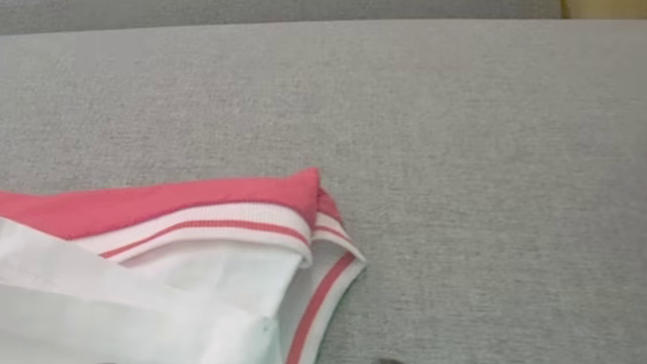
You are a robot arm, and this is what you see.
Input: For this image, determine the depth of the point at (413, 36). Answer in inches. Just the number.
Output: 14.3
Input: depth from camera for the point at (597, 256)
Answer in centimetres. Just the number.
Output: 21.5
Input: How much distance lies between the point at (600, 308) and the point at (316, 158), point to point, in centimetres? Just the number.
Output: 11.5
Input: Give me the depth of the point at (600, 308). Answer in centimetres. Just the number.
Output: 19.7
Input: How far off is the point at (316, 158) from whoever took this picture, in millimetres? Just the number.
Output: 253
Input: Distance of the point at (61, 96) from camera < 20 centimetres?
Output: no
